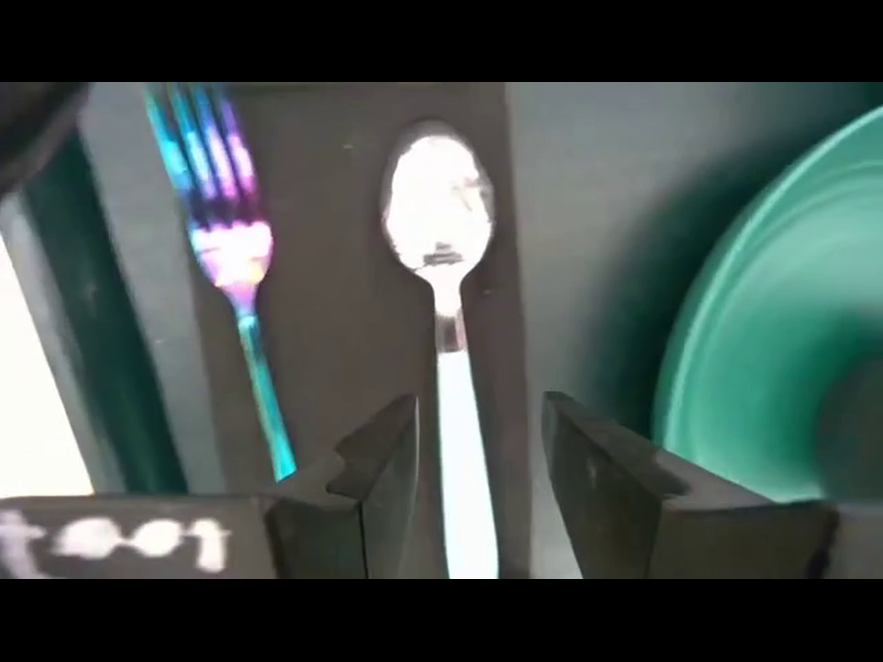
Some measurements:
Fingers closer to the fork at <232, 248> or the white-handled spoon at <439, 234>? The white-handled spoon
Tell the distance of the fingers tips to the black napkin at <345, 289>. 3.3 inches
